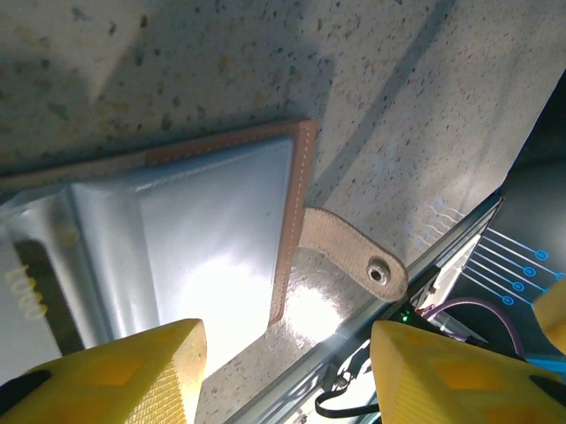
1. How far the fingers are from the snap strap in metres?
0.058 m
